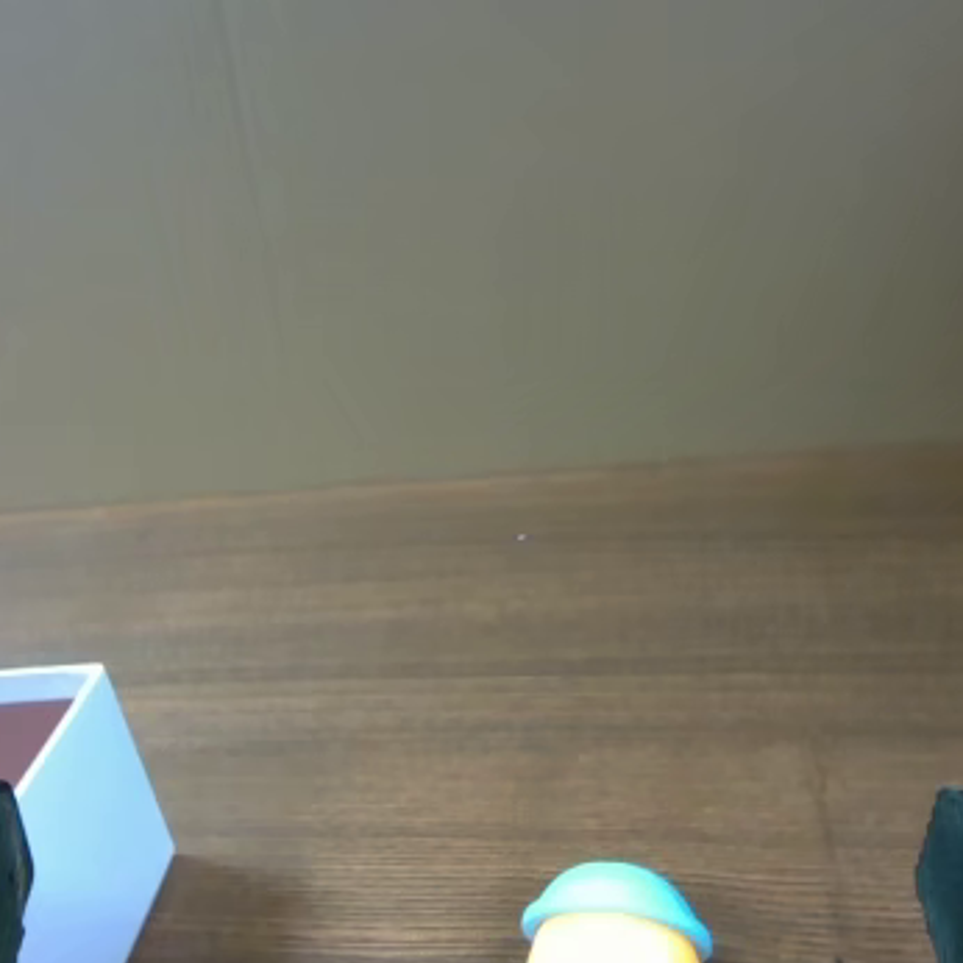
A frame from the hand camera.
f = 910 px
[INFO] claw alignment to the blue cap: 3.5 cm right; 13.8 cm down
[INFO] the blue cap offset from the gripper tips along pointing direction: 11.6 cm
